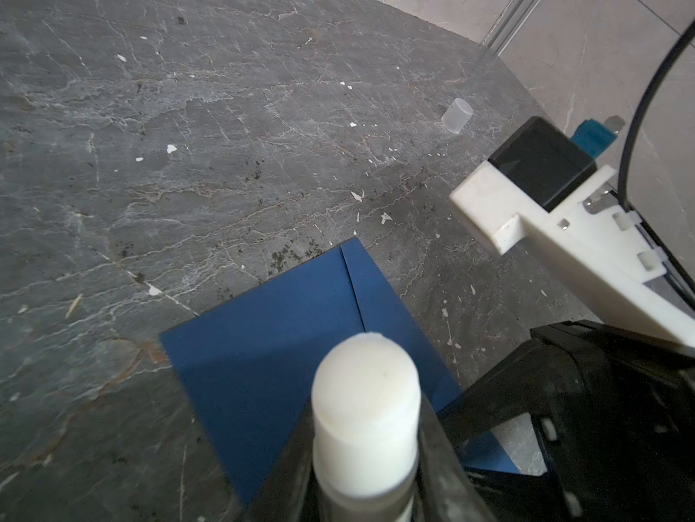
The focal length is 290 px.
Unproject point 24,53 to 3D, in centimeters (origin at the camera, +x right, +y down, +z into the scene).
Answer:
(-16.4, -9.9, 15.5)

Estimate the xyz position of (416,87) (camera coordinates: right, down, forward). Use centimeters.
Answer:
(8.2, -19.3, 33.1)

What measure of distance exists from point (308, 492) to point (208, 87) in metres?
0.218

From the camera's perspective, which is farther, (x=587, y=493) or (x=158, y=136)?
(x=158, y=136)

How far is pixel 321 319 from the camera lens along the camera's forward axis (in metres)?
0.150

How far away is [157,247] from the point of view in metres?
0.138

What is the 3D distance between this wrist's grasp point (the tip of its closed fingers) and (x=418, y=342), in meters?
0.079

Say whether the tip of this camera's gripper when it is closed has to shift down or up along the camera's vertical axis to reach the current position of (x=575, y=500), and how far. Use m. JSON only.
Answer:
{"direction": "down", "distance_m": 0.025}

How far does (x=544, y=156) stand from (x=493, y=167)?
1.8cm

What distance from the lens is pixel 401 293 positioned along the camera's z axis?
18.0cm

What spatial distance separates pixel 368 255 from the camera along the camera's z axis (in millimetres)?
182

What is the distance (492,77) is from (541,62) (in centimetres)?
18.4

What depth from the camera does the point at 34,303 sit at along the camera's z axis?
0.113m

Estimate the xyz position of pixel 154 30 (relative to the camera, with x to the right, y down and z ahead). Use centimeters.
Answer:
(-13.0, -14.6, 20.0)

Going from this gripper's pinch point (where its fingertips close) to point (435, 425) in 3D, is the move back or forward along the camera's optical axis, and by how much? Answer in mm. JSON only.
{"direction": "back", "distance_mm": 17}

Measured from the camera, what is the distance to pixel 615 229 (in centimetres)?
10.5

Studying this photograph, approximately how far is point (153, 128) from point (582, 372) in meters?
0.222

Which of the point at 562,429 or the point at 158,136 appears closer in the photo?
the point at 562,429

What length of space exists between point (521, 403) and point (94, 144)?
21.5 cm

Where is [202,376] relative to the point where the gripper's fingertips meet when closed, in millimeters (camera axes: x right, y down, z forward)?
(-63, -5, 25)

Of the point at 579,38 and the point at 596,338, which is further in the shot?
the point at 579,38

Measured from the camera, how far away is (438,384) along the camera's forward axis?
0.160 m

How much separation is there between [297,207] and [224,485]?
12.7cm

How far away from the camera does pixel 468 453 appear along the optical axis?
0.491ft

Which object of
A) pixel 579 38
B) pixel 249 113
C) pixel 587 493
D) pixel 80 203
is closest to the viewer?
pixel 587 493

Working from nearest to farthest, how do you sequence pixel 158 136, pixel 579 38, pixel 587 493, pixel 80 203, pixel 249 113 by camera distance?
pixel 587 493 < pixel 80 203 < pixel 158 136 < pixel 249 113 < pixel 579 38

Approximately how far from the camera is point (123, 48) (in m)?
0.183
